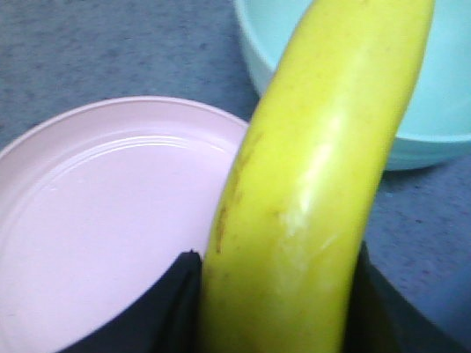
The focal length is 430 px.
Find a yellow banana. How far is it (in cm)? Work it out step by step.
Location: (307, 211)
Edges: (226, 187), (366, 223)
Size in pixels = sqrt((366 - 226)^2 + (223 - 187)^2) = 145 px
Real size: about 3.7 cm
Distance from the camera = focal length * real size / size in pixels = 430 * 3.7 / 145 = 11.0 cm
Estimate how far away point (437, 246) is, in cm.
28.4
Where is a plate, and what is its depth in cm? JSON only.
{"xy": [95, 229], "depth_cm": 25.8}
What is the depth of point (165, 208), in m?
0.269
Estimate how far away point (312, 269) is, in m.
0.100
